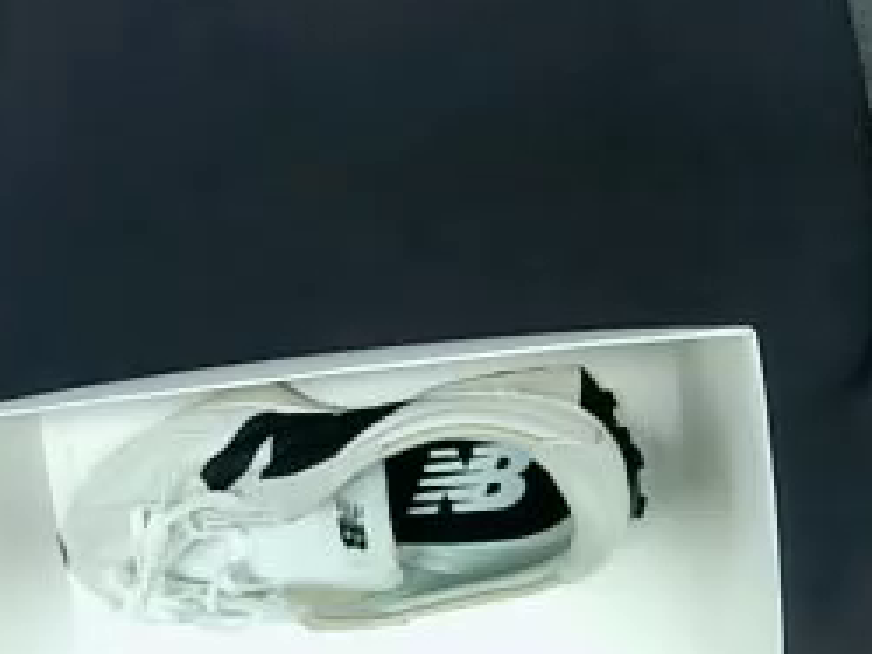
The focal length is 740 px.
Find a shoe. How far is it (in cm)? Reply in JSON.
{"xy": [271, 501], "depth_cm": 29.2}
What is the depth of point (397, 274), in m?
0.357
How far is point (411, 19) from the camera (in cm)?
34.3
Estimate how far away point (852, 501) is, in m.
0.349
